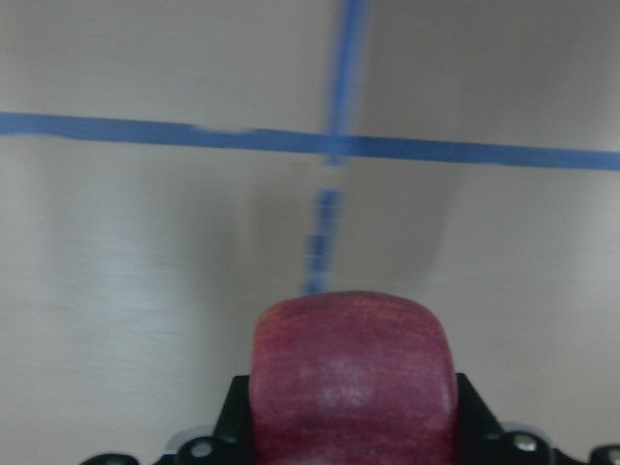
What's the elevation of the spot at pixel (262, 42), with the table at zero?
0.0 cm.
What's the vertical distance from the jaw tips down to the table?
8.2 cm.
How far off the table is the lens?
21.1 cm.
